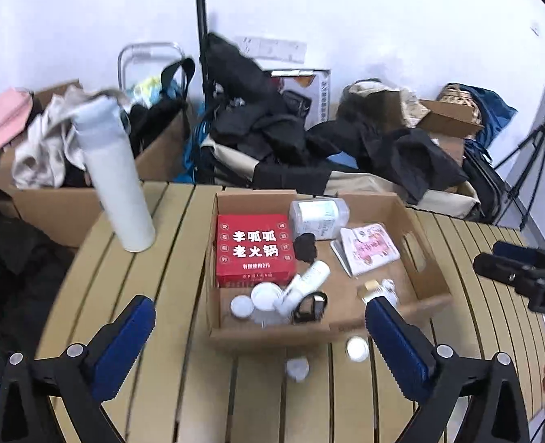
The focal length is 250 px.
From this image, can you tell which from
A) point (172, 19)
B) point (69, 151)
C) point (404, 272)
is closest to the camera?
point (404, 272)

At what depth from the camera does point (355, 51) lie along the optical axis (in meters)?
0.71

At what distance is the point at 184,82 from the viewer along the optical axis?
710 millimetres

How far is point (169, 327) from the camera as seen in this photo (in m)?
0.28

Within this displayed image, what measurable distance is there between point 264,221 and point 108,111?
0.26m

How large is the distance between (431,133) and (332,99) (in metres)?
0.42

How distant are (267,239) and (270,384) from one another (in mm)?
195

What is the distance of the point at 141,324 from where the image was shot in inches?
3.41

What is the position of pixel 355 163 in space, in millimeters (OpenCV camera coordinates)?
(251, -174, 709)

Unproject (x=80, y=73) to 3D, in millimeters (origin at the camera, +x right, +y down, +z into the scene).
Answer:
(-830, -660, 702)

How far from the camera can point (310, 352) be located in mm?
277

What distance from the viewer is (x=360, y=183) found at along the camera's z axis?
1.711 feet

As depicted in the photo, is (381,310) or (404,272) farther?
(404,272)

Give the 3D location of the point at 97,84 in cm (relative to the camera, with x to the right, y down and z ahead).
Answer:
(-73.8, -60.0, 75.5)

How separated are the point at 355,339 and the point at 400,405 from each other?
0.392ft

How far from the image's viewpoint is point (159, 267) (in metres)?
0.34

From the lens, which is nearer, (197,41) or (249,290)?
(249,290)

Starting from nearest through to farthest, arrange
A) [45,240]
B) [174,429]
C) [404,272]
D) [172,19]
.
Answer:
[174,429], [404,272], [45,240], [172,19]

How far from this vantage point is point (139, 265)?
33.5 centimetres

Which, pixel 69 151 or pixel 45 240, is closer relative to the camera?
pixel 69 151

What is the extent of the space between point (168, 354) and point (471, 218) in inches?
30.02

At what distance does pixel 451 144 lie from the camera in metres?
0.57

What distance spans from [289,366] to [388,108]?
2.337ft
